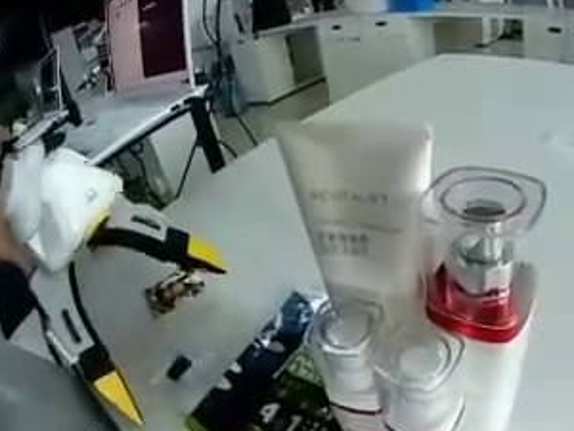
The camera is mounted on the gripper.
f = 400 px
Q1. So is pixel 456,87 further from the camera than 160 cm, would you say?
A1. No

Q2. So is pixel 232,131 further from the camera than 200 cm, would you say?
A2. Yes

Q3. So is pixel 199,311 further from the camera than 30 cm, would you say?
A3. Yes

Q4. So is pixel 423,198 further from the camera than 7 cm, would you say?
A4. Yes

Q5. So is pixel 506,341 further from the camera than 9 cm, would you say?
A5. Yes

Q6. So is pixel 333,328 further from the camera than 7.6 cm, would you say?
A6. Yes

